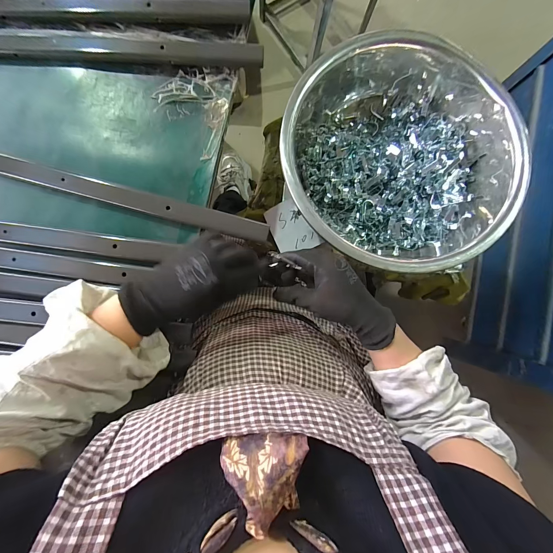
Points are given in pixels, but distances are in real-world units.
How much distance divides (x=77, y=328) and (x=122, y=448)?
0.12 meters

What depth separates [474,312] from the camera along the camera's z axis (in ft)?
3.09

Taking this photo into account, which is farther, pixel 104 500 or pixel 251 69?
pixel 251 69

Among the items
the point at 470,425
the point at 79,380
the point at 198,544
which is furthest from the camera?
the point at 470,425

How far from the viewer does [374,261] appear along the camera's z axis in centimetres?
40.8

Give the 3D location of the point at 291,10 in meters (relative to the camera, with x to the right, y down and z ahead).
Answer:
(0.065, -1.140, 1.178)

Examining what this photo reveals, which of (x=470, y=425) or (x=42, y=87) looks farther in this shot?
(x=42, y=87)

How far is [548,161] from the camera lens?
2.557ft

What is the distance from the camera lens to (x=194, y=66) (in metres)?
0.40

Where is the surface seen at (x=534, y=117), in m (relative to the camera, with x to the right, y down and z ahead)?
(0.801, -0.493, 0.853)

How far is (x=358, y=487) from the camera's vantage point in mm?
178

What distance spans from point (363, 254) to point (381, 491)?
291 mm

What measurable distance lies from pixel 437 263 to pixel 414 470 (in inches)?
11.91

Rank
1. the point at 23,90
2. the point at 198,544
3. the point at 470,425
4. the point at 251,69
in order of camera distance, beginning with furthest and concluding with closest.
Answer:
the point at 251,69
the point at 23,90
the point at 470,425
the point at 198,544

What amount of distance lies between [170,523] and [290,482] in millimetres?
77

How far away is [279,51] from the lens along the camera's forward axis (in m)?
1.15

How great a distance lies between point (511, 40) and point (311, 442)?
2015 millimetres

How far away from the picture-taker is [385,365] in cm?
34.4

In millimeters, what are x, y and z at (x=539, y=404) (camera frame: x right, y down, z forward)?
(1091, 530, 1143)

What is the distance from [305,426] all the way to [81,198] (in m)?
0.41

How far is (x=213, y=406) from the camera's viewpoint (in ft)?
0.70

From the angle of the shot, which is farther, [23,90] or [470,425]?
[23,90]

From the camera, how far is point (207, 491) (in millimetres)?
177
